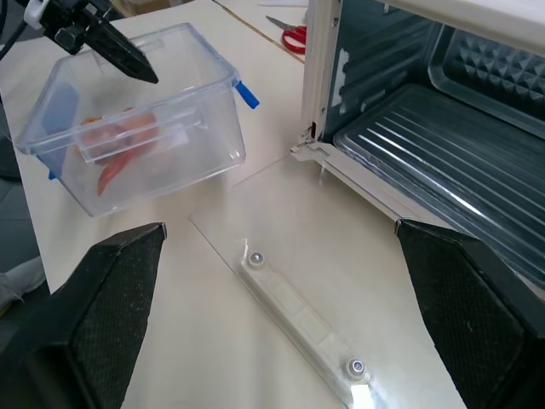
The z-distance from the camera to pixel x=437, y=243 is 0.080 meters.
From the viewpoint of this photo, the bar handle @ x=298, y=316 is 0.253 meters away.
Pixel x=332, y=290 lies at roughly 0.269 meters from the camera.
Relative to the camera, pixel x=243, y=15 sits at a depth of 0.629 meters.
